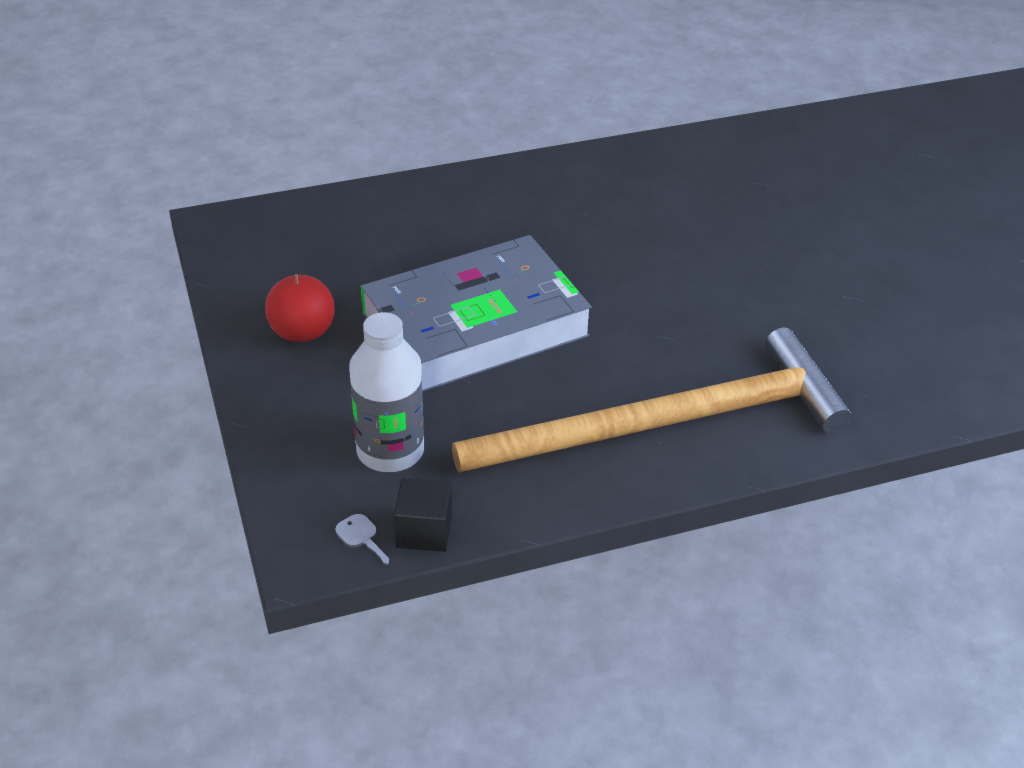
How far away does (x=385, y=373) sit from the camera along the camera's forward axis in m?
1.03

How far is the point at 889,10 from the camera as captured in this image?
3.42 m

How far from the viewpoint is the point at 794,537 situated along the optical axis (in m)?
2.14

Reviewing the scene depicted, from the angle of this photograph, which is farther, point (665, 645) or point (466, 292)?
point (665, 645)

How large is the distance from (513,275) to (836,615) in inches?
40.83

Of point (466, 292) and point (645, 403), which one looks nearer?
point (645, 403)

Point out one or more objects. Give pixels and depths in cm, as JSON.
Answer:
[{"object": "bottle", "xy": [387, 396], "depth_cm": 104.3}, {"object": "hammer", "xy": [670, 410], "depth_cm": 113.0}]

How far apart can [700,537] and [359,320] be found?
1046 millimetres

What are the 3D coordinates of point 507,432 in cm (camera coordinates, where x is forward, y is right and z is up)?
(110.3, -0.4, -4.0)

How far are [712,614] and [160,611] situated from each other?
2.716ft

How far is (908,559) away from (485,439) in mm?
1227

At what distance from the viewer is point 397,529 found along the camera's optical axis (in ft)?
3.37

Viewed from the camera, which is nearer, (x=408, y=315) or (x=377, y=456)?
(x=377, y=456)

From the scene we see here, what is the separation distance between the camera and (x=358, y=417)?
1073mm

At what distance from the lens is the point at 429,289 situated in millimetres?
1219

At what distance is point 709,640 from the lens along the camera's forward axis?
2.00 meters

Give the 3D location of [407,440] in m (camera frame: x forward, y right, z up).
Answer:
(1.084, -0.084, -0.045)

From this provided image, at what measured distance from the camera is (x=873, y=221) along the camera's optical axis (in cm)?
136.6
